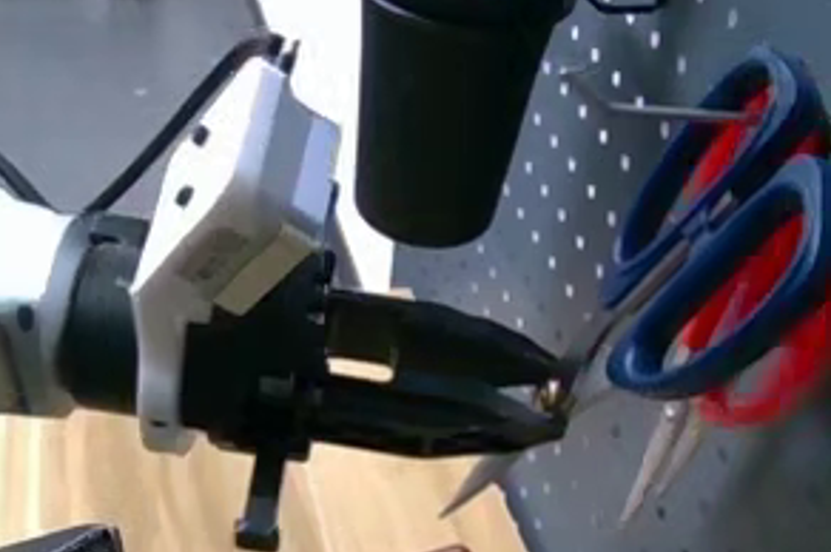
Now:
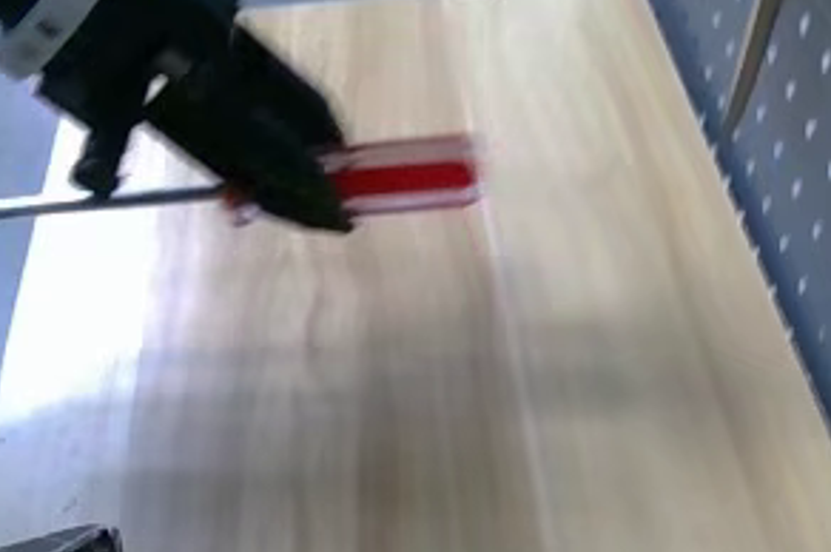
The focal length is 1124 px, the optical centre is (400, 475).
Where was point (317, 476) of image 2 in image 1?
out of view
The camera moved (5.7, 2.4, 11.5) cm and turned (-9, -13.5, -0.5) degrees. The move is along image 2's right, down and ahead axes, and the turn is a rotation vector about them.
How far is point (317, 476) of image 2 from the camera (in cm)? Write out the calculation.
In image 1: out of view, so can't triangulate
Depth by eye: about 36.7 cm
